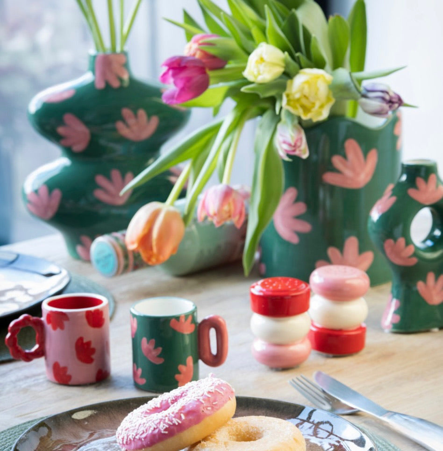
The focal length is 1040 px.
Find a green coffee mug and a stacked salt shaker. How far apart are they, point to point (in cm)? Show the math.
Green coffee mug: pixel (172, 342), depth ≈ 85.7 cm
Stacked salt shaker: pixel (280, 321), depth ≈ 90.4 cm
Difference across the image ≈ 9.3 cm
Depth difference = 90.4 - 85.7 = 4.7 cm
Total distance = sqrt(difference across the image^2 + depth difference^2) = sqrt(9.3^2 + 4.7^2) = 10.4 cm
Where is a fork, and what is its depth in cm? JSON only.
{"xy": [320, 397], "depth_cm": 85.3}
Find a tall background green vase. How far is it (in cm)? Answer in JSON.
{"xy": [98, 151], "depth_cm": 120.9}
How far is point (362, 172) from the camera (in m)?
1.103
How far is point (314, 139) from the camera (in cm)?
109.2
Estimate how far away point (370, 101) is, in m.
1.000
